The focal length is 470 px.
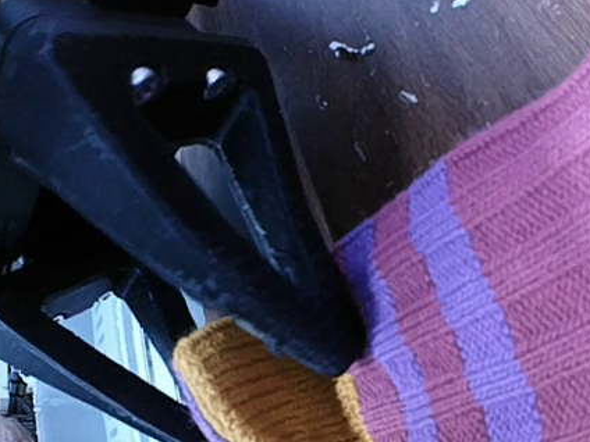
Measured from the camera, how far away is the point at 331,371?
0.083 metres

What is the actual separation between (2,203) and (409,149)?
0.290 feet

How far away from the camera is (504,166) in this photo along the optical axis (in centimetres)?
6.6

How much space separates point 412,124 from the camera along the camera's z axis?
95 millimetres

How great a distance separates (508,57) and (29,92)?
3.24 inches

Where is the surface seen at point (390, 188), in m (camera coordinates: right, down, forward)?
(0.020, -0.007, 0.098)

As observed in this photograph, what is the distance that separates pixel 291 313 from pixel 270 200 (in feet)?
0.094

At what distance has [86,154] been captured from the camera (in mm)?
68

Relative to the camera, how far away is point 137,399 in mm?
102

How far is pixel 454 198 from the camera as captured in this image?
0.073m

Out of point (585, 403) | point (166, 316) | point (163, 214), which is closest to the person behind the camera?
point (585, 403)

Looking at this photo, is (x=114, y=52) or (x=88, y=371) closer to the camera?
(x=114, y=52)

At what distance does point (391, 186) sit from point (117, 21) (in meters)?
0.064

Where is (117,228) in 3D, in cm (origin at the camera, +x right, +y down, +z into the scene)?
(-2.9, 0.1, 7.3)

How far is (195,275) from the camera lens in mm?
74

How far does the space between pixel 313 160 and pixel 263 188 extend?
2.4 centimetres

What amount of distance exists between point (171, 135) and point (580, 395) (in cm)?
9.0

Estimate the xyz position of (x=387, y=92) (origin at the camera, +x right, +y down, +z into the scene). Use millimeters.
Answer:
(20, -29, 102)

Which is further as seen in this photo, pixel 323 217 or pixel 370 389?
pixel 323 217

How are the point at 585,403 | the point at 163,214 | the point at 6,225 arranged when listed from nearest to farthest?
the point at 585,403
the point at 163,214
the point at 6,225

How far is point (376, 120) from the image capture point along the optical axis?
10.4 centimetres

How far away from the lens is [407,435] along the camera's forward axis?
2.88 inches

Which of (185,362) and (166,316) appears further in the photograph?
(166,316)
